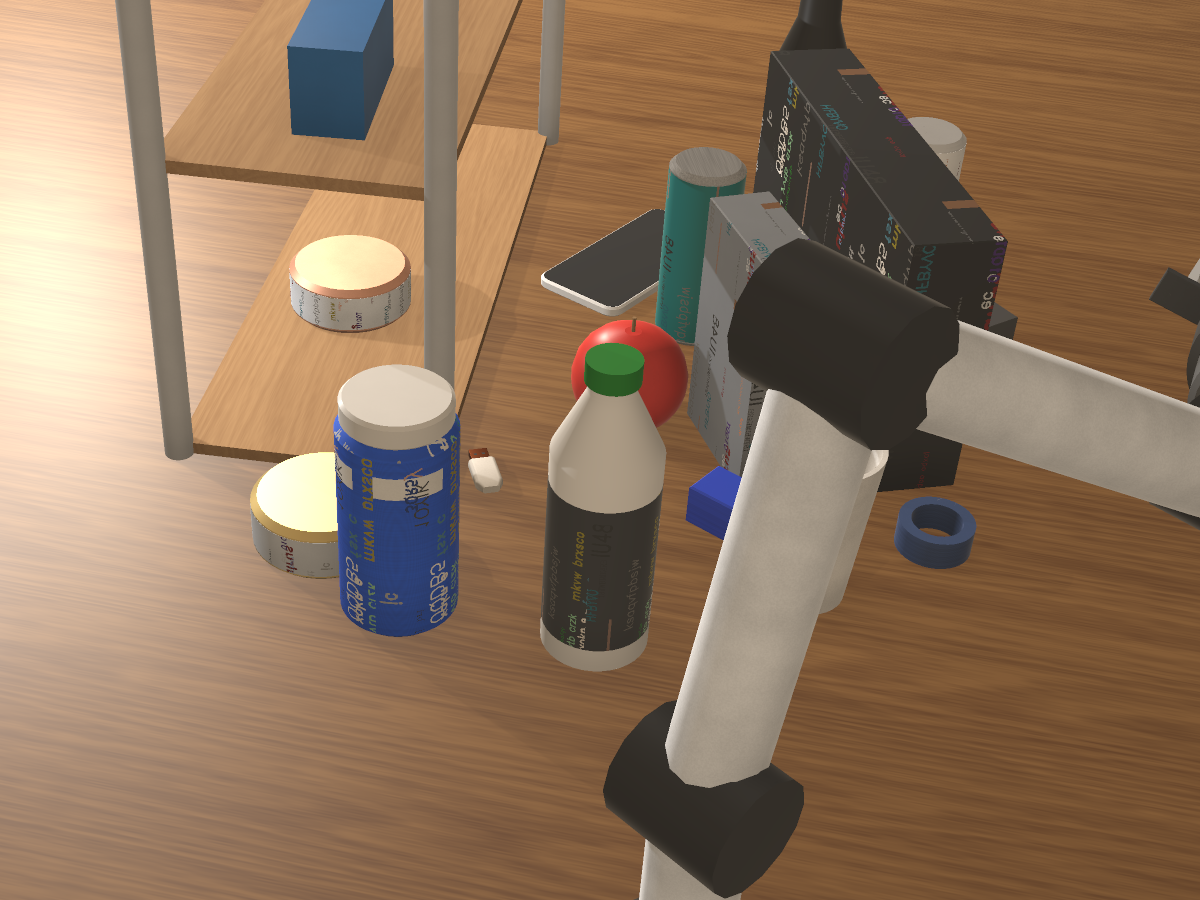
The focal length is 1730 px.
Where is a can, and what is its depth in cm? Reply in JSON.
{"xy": [350, 283], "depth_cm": 119.4}
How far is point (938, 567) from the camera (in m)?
1.05
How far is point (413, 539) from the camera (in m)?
0.93
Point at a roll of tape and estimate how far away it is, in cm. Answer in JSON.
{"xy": [931, 545], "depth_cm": 103.9}
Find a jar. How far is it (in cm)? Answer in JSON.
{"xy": [397, 499], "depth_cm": 90.7}
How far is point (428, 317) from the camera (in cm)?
101.0
